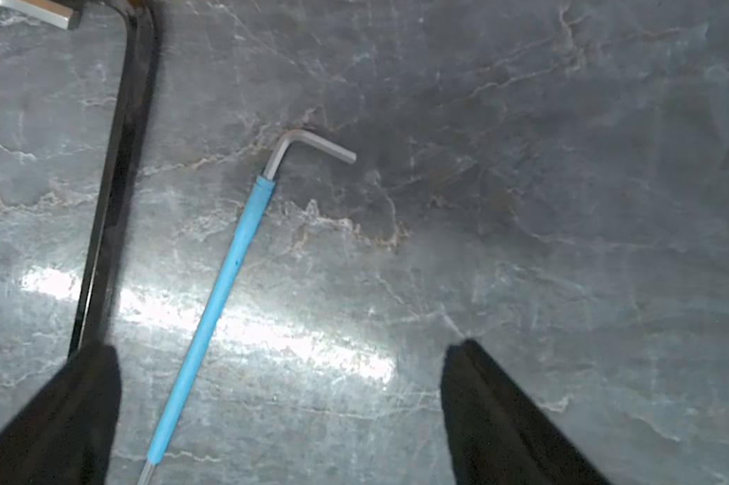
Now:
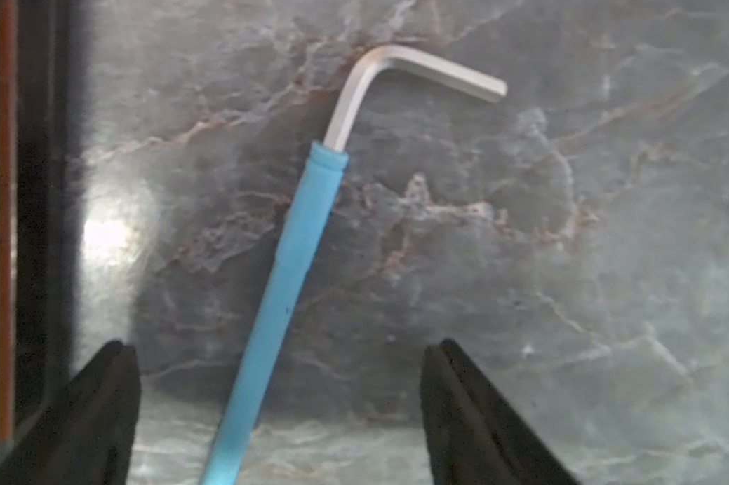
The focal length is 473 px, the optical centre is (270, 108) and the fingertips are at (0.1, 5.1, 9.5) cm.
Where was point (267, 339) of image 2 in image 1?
[225, 283]
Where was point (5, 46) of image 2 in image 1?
[118, 110]
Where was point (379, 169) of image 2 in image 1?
[293, 194]
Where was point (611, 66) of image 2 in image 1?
[414, 152]
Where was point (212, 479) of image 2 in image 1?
[185, 369]
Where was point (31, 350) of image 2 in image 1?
[101, 275]
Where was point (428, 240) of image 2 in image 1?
[317, 237]
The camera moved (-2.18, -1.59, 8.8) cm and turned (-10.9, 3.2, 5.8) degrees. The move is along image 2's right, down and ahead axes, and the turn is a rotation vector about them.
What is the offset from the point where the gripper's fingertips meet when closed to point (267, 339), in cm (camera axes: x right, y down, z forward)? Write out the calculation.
Same point in image 1: (225, 283)
Lens distortion: small
Corrected for the turn = (225, 283) rotated by (10.9, -3.2, -5.8) degrees = (214, 192)
Parallax in y = 192 - 339 = -147 px
Pixels from centre = 192 - 108 = 84 px
Depth = (focal length * move down - pixels from centre * move ahead) / parallax = (473 * (-1.59) - 84 * 8.8) / (-147) = (-752.07 - 739.2) / (-147) = -1491.27 / (-147) = 10.1 cm
Right of the camera ~ -0.1 cm
Down from the camera ~ 4.6 cm
Offset = (right, down, depth) - fingertips = (-0.1, 4.6, 10.1) - (0.1, 5.1, 9.5) = (-0.2, -0.5, 0.6) cm
Between the fingers? maybe
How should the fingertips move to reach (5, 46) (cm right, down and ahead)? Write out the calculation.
Same point in image 1: (118, 110)
Lens distortion: small
Corrected for the turn = (118, 110) rotated by (10.9, -3.2, -5.8) degrees = (82, 36)
Parallax in x = 82 - 5 = 77 px
Pixels from centre = 82 - 270 = -188 px
Depth = (focal length * move right - pixels from centre * move ahead) / parallax = (473 * (-2.18) - (-188) * 8.8) / 77 = (-1031.14 - (-1654.4)) / 77 = 623.26 / 77 = 8.1 cm
Right of the camera = (x - centre x) * depth / focal length = (5 - 270) * 8.1 / 473 = -4.5 cm
Down from the camera = (y - centre y) * depth / focal length = (46 - 108) * 8.1 / 473 = -1.1 cm
Offset = (right, down, depth) - fingertips = (-4.5, -1.1, 8.1) - (0.1, 5.1, 9.5) = (-4.6, -6.2, -1.4) cm
Between the fingers? no
